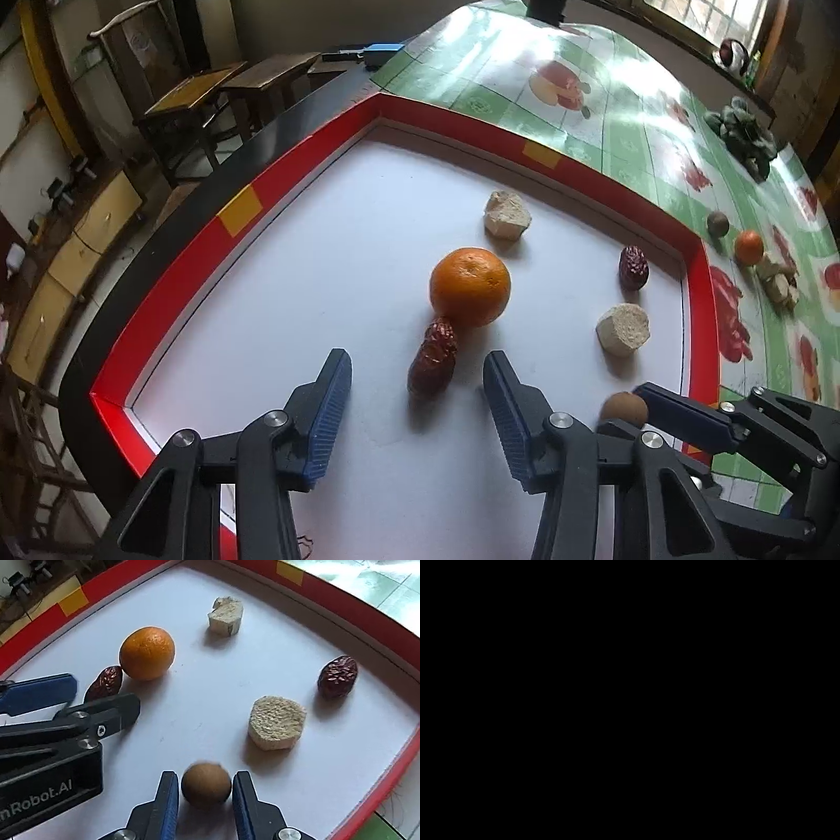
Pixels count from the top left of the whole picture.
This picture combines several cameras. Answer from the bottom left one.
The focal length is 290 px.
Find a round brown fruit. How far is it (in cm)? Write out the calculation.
Pixel: (206, 783)
Endpoints: (206, 761), (206, 807)
Size in pixels = 807 - 761 = 46 px
True size ~ 2.0 cm
Depth = focal length * true size / size in pixels = 290 * 2.0 / 46 = 12.6 cm
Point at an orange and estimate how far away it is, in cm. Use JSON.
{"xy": [147, 652], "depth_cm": 15.8}
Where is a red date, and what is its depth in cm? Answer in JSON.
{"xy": [104, 681], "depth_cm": 16.1}
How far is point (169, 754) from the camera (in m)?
0.150
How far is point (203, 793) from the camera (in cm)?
11.6
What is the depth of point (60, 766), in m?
0.078
